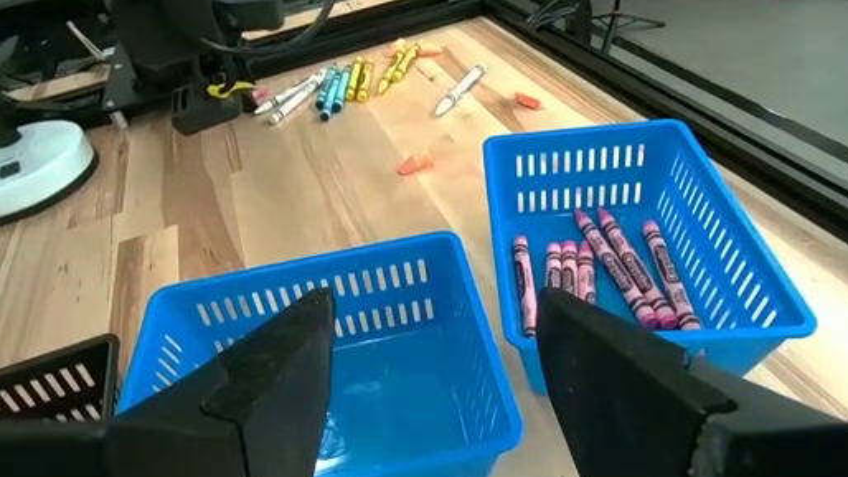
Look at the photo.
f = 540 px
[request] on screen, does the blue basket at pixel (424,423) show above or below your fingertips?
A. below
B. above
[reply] A
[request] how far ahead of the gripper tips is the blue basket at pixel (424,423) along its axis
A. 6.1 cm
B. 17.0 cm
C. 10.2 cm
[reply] C
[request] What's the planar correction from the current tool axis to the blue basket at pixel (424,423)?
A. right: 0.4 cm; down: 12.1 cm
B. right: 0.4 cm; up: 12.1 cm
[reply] A
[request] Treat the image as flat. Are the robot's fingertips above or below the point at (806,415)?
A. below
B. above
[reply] B
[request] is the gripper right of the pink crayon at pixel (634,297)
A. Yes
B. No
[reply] B
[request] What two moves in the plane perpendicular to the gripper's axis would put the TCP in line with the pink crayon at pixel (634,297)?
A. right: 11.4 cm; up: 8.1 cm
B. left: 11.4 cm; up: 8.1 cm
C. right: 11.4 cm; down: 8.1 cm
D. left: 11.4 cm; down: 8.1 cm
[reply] C
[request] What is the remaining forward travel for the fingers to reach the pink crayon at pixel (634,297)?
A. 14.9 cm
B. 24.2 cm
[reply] A
